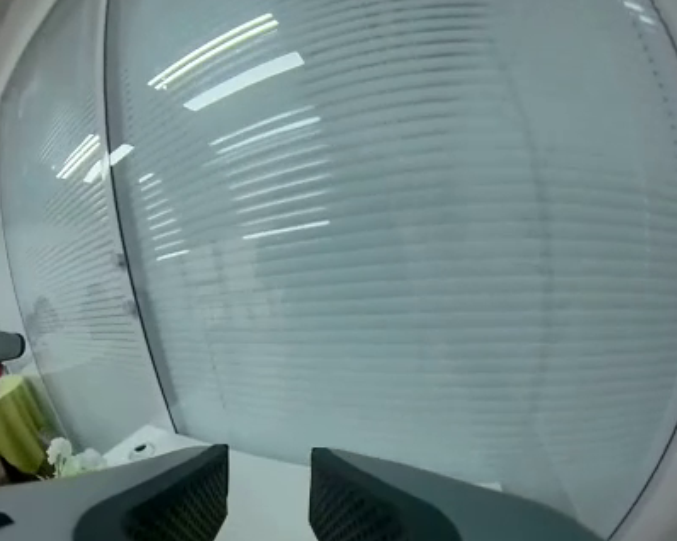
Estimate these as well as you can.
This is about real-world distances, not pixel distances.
(1) I'm wondering how far the spot at pixel (x=216, y=431) is from the spot at pixel (x=351, y=439).
Solution: 30.4 centimetres
(2) Estimate the distance that separates the spot at pixel (x=65, y=233) and the spot at pixel (x=38, y=346).
Solution: 75.8 centimetres
(3) I need to know if the spot at pixel (x=351, y=439) is closer than 20 centimetres to the camera. Answer yes or no.
Solution: no
(4) The spot at pixel (x=41, y=404) vs the spot at pixel (x=65, y=233), which is nearer the lens?
Solution: the spot at pixel (x=65, y=233)
